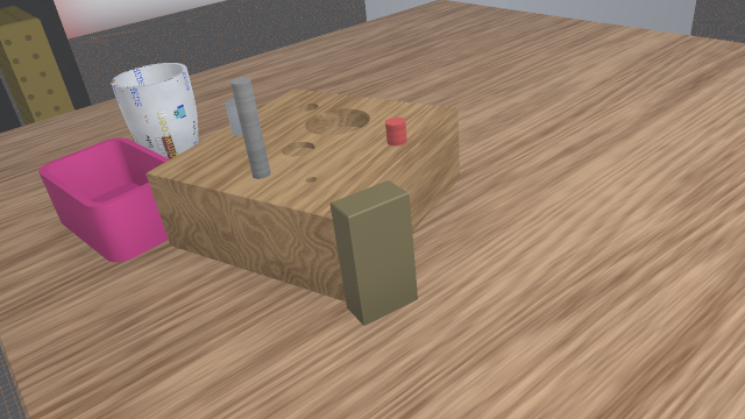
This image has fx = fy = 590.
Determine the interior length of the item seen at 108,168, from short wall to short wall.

Roughly 4 inches

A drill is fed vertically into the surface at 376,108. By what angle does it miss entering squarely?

Roughly 0 deg

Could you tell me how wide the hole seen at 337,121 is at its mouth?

Roughly 2 inches

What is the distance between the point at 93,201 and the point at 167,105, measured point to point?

Roughly 4 inches

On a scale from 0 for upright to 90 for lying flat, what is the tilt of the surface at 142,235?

Roughly 0 deg

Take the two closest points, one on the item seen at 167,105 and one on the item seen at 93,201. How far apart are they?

Roughly 1 inch

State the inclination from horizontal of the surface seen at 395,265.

Roughly 90 deg

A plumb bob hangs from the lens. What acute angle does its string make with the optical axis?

Roughly 59 deg

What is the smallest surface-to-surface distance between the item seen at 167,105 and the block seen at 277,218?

Roughly 3 inches

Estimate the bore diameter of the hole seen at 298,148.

Roughly 1 inch

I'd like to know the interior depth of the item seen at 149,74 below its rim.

Roughly 3 inches

